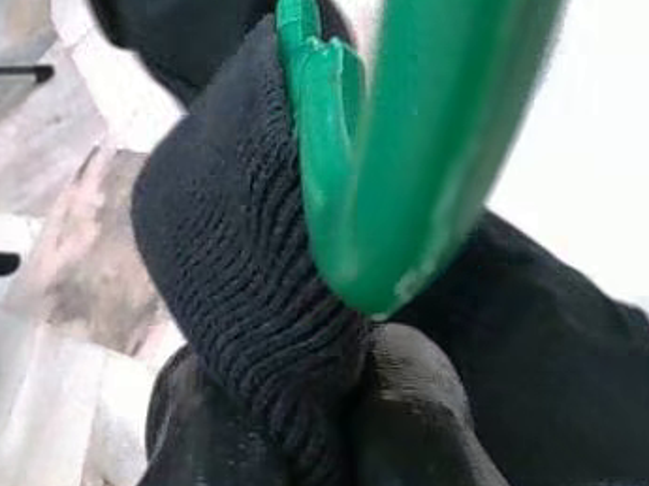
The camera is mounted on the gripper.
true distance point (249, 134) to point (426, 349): 3 cm
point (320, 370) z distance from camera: 7 cm
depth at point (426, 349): 8 cm
